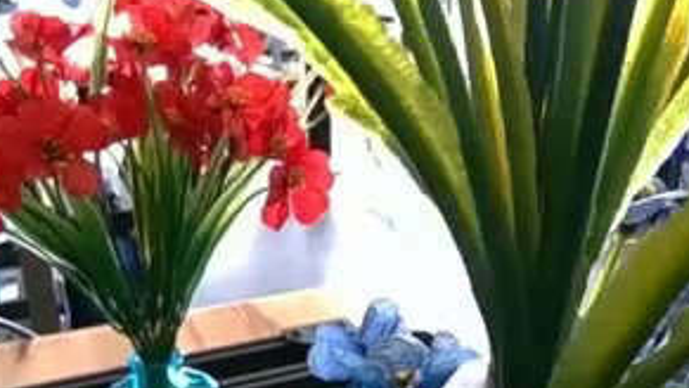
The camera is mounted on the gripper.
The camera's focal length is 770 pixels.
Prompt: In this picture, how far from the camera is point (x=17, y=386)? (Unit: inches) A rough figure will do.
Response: 24 in

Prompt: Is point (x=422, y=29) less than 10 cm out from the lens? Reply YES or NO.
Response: YES

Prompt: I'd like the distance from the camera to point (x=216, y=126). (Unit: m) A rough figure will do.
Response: 0.34 m

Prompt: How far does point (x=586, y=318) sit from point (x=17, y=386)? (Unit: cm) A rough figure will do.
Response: 62 cm

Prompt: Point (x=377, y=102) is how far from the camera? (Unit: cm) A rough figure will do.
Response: 8 cm

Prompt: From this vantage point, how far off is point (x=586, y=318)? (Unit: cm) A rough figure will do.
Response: 8 cm

